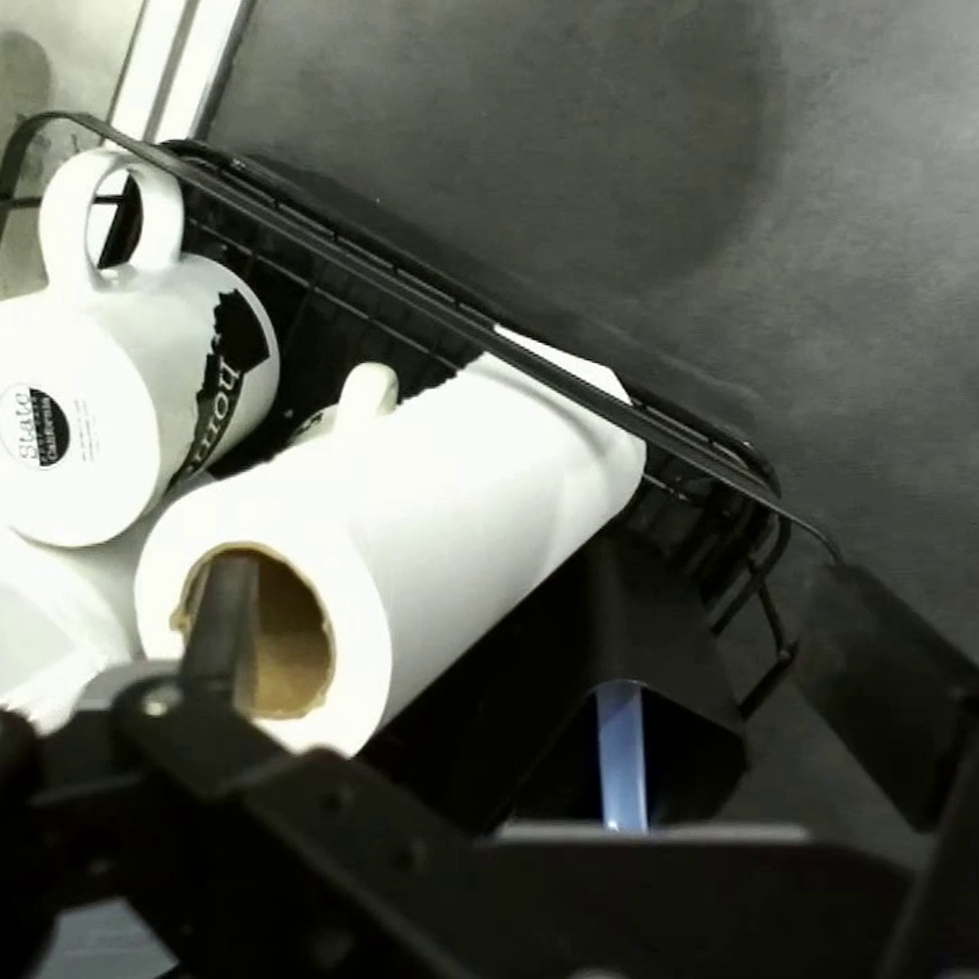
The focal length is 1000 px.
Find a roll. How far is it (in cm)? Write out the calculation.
Position in the image: (409, 518)
Edges: (299, 444), (476, 638)
Span in pixels = √((476 − 299)² + (638 − 444)²) = 263 px
Actual span ≈ 6.1 cm
Distance = focal length × actual span ÷ span in pixels = 1000 × 6.1 ÷ 263 = 23.2 cm
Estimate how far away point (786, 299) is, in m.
0.387
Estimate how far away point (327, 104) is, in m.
0.420
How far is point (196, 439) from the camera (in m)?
0.339
